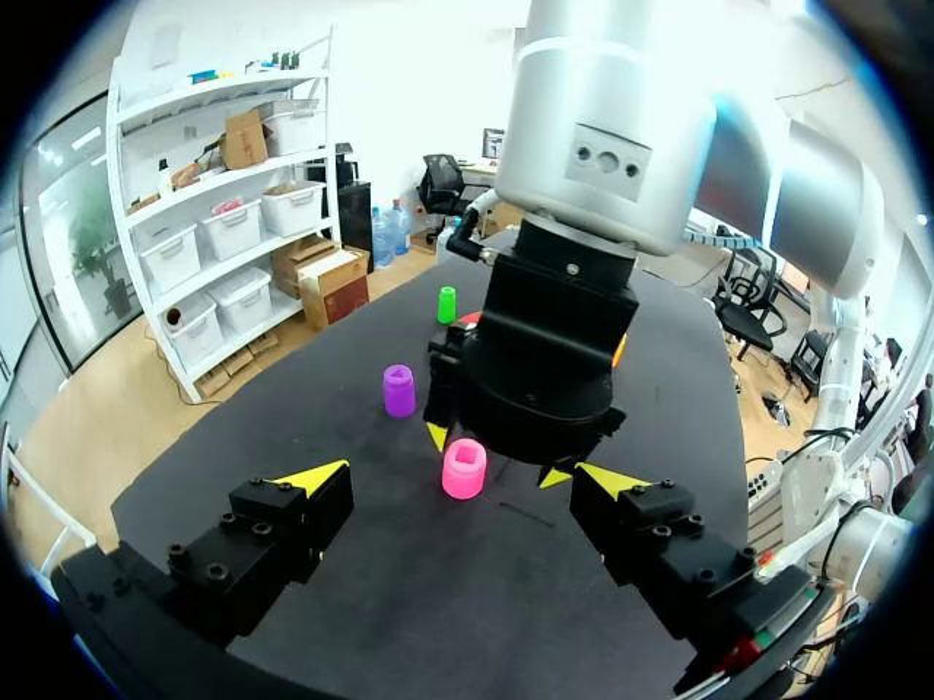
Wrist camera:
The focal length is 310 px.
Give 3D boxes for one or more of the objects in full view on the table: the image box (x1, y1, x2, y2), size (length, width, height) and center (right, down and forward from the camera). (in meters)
- purple plastic cylinder: [382, 365, 416, 419], [0.033, 0.028, 0.055], [-0.075, 0.050, 0.339] m

